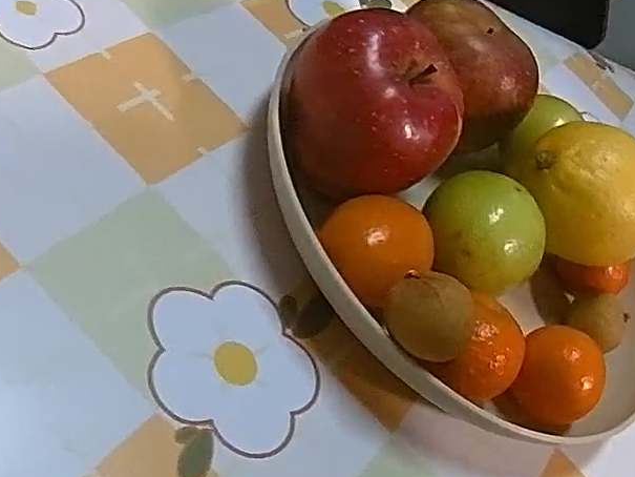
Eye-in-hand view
[request] If you need the longer item, which of the dark red apple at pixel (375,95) or the small brownish fruit at pixel (427,308) should you not choose?
[reply] the small brownish fruit
[request] Suppose a fan blew on the fruit bowl at pixel (631,365) from the side that faces the centre of the picture. Which way would it get pushed, right or left?
[reply] right
[request] A case fits the dark red apple snugly. Would there be room to spare if the small brownish fruit at pixel (427,308) were put in it instead?
[reply] yes
[request] If this image were projected onto a see-through screen, is the small brownish fruit at pixel (427,308) on the right or left for viewers on the projector's side?
[reply] right
